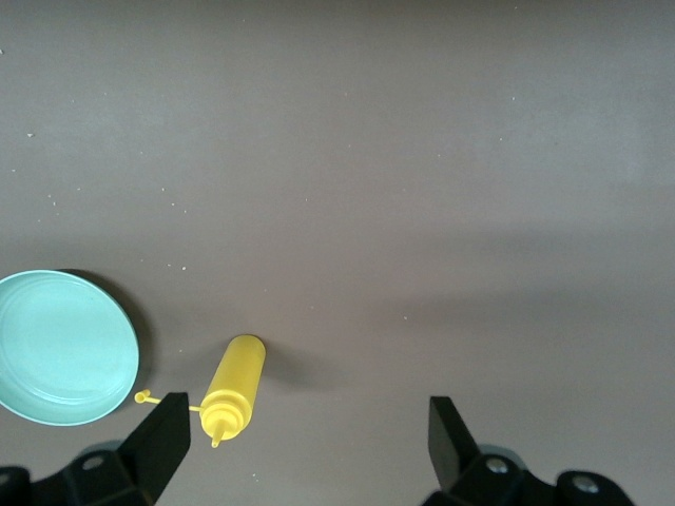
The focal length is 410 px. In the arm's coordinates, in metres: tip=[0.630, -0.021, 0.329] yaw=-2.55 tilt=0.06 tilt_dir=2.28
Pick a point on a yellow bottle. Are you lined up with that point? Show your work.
Yellow bottle: pixel (226, 408)
Going straight down, the gripper lands at: (326, 257)
Offset right in the image ≈ -0.089 m
Offset up in the image ≈ -0.111 m
Image right, in the arm's axes = (cos(yaw), sin(yaw)) = (cos(-2.55), sin(-2.55)) = (-0.830, -0.558)
Image up, in the arm's axes = (-sin(yaw), cos(yaw)) = (0.558, -0.830)
Move = offset right × image right + offset up × image up = -0.089 × (-0.830, -0.558) + (-0.111) × (0.558, -0.830) = (0.012, 0.142) m
Target = tip + move = (0.630, -0.021) + (0.012, 0.142) = (0.642, 0.121) m
Length of the move = √(0.012² + 0.142²) = 0.143 m
Lined up (within 0.02 m)? 0.143 ≥ 0.02, so no
